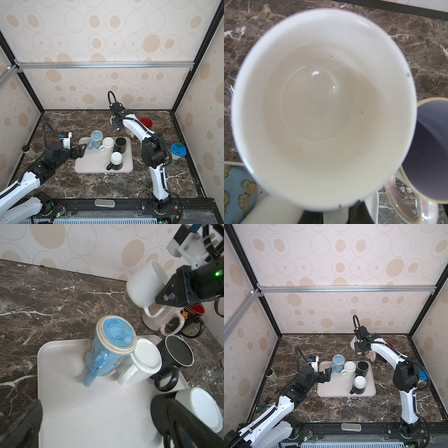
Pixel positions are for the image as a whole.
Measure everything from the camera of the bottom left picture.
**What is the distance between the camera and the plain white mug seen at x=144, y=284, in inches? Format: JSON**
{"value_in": 12.2}

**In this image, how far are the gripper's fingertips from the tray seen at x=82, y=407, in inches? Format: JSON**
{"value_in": 7.1}

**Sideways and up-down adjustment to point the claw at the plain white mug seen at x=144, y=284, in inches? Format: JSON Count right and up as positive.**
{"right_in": 4.0, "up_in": 2.2}

